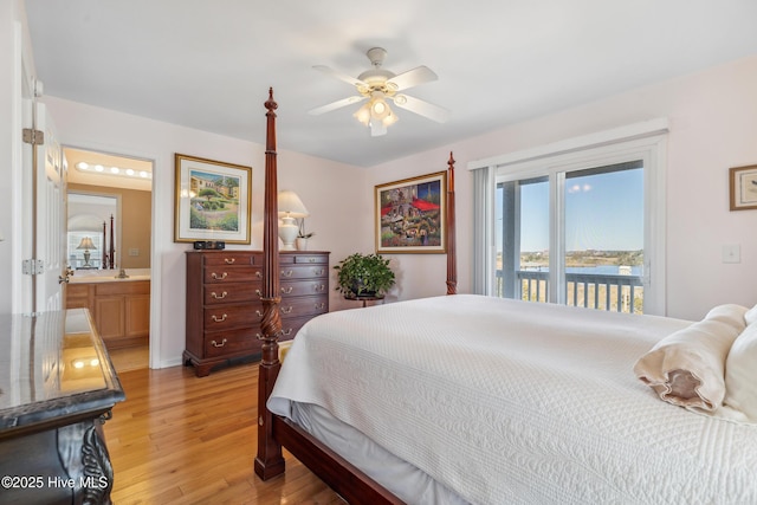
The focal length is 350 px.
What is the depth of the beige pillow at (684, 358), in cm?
81.7
